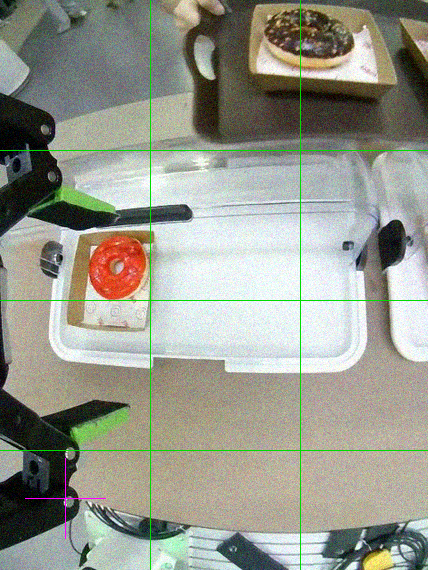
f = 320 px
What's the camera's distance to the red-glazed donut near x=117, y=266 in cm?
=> approximately 45.4 cm
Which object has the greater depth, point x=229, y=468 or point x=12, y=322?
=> point x=12, y=322
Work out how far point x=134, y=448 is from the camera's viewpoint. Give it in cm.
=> approximately 42.4 cm
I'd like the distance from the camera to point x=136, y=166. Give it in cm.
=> approximately 48.2 cm
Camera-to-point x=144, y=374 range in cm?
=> approximately 44.2 cm
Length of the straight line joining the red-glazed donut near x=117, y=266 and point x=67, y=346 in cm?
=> approximately 14.5 cm
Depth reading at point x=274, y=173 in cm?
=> approximately 45.4 cm
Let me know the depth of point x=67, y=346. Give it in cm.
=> approximately 45.2 cm
